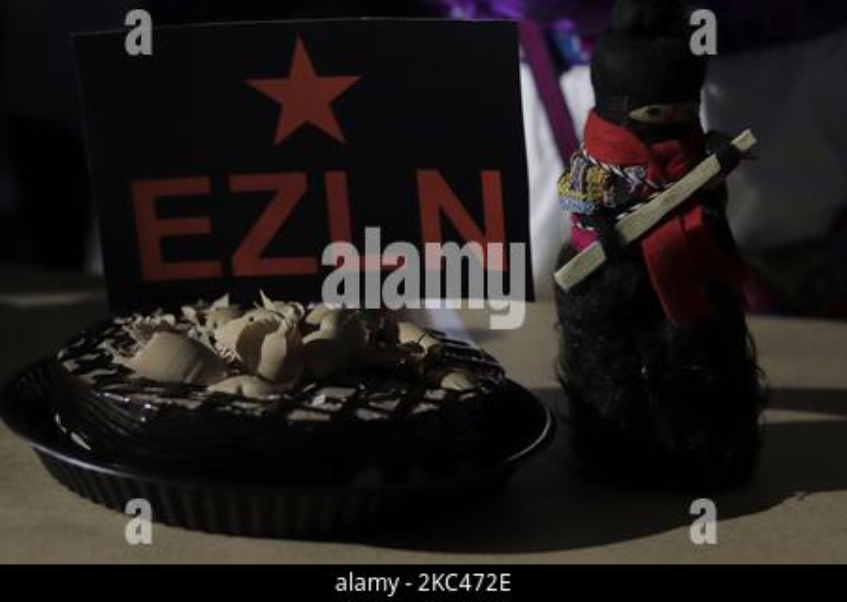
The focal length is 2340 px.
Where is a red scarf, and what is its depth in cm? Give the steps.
Position in the image: (680, 230)
Endpoints: (593, 111), (708, 313)
Span in the image = sqrt((708 - 593)**2 + (313 - 111)**2) = 232 px
True span ~ 10.8 cm
Depth = focal length * true span / span in the image = 2340 * 10.8 / 232 = 108.9 cm
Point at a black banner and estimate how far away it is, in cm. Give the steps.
Position in the image: (298, 151)
Endpoints: (95, 174), (520, 125)
Span in the image = sqrt((520 - 95)**2 + (174 - 125)**2) = 428 px
True span ~ 21.4 cm
Depth = focal length * true span / span in the image = 2340 * 21.4 / 428 = 117.0 cm
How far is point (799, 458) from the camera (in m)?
1.19
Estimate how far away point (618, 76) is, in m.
1.09
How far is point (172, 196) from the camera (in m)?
1.17
